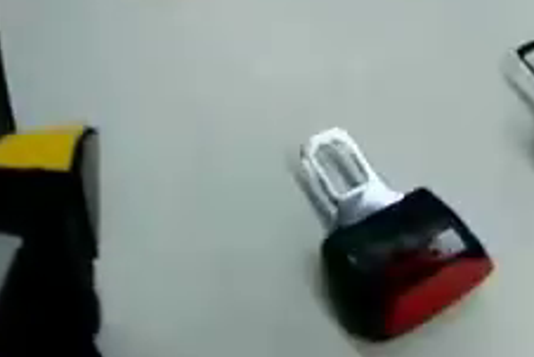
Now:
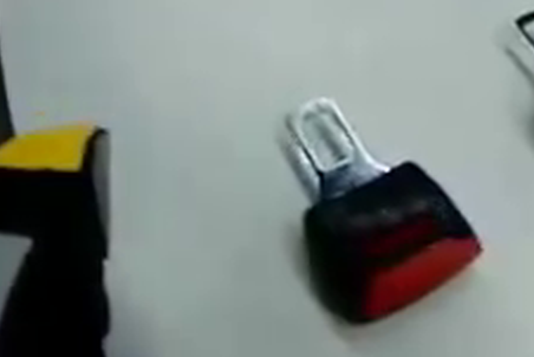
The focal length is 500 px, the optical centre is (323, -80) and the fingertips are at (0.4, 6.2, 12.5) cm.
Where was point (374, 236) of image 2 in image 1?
[391, 259]
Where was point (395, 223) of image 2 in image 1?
[411, 246]
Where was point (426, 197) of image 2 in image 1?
[440, 220]
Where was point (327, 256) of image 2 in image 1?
[345, 280]
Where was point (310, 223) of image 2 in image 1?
[328, 249]
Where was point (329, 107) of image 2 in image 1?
[342, 138]
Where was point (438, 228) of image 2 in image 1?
[452, 249]
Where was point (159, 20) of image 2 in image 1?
[167, 50]
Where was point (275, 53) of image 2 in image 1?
[284, 84]
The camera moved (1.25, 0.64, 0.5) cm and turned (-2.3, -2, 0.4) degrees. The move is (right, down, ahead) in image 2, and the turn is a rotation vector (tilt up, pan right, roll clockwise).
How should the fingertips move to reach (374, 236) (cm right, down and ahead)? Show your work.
In image 1: (391, 259)
Lens distortion: too large to triangulate
Depth: about 13.4 cm
Right of the camera: about 1.6 cm
Down from the camera: about 9.9 cm
From the fingertips = (right, down, depth) - fingertips = (1.6, 9.9, 13.4) - (0.4, 6.2, 12.5) = (1.2, 3.7, 0.9) cm
Between the fingers? no
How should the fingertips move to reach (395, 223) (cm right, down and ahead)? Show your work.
In image 1: (411, 246)
Lens distortion: too large to triangulate
Depth: about 13.7 cm
Right of the camera: about 2.3 cm
Down from the camera: about 9.7 cm
From the fingertips = (right, down, depth) - fingertips = (2.3, 9.7, 13.7) - (0.4, 6.2, 12.5) = (1.9, 3.5, 1.2) cm
Between the fingers? no
